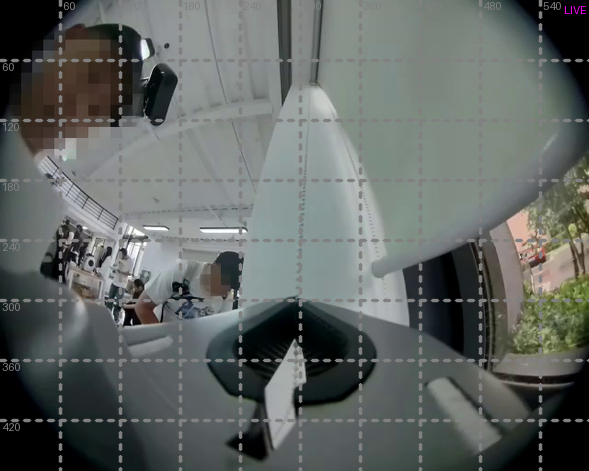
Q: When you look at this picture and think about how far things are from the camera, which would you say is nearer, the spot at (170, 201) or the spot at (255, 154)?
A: spot at (255, 154)
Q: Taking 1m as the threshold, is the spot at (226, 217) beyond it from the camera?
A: Yes
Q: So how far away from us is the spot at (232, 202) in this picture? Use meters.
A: 2.60
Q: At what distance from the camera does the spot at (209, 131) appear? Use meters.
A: 1.31
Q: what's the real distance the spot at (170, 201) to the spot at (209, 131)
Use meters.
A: 2.24
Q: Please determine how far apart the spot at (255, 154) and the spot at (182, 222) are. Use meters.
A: 2.79
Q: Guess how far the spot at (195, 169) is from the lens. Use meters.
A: 1.82
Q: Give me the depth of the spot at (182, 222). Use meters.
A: 2.95
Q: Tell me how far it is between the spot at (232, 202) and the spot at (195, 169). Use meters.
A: 0.94
